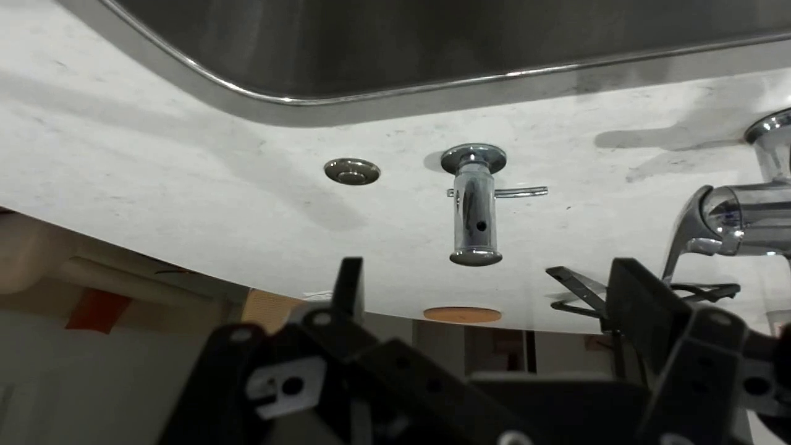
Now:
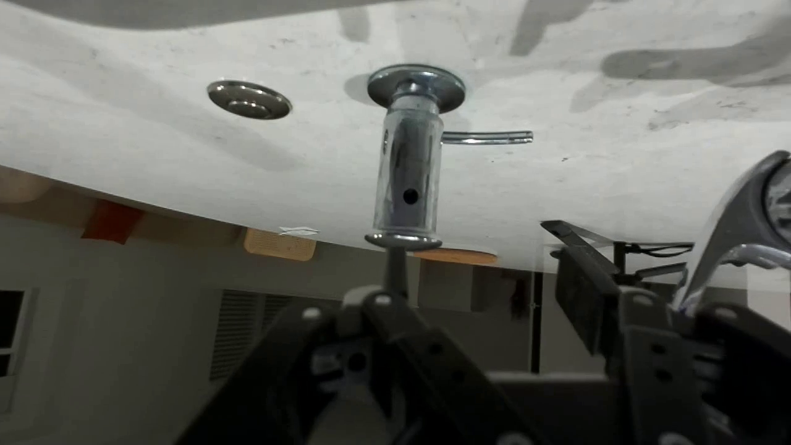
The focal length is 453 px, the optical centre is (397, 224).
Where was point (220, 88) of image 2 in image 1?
[333, 163]
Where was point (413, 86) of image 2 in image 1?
[472, 157]
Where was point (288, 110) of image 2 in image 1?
[377, 177]
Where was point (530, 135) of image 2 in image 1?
[546, 189]
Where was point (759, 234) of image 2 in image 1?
[703, 231]
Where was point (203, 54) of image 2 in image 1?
[337, 141]
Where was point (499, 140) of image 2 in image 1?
[524, 194]
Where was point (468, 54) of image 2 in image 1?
[512, 136]
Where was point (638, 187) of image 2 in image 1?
[623, 229]
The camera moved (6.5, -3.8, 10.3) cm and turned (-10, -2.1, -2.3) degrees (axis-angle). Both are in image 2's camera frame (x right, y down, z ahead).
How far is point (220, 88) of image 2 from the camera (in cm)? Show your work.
In image 1: (333, 163)
Lens distortion: small
Corrected for the turn = (333, 163) rotated by (10, 2.1, 2.3) degrees = (352, 78)
Disparity in x = 352 - 220 = 132 px
Pixels from centre = 352 - 397 = -45 px
Depth = (focal length × move right - pixels from centre × move ahead) / disparity = (453 × 6.5 - (-45) × 10.3) / 132 = (2944.5 - (-463.5)) / 132 = 3408 / 132 = 25.8 cm
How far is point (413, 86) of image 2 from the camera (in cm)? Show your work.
In image 1: (472, 157)
Lens distortion: small
Corrected for the turn = (472, 157) rotated by (10, 2.1, 2.3) degrees = (497, 76)
Disparity in x = 497 - 413 = 84 px
Pixels from centre = 497 - 397 = 100 px
Depth = (focal length × move right - pixels from centre × move ahead) / disparity = (453 × 6.5 - 100 × 10.3) / 84 = (2944.5 - 1030) / 84 = 1914.5 / 84 = 22.8 cm
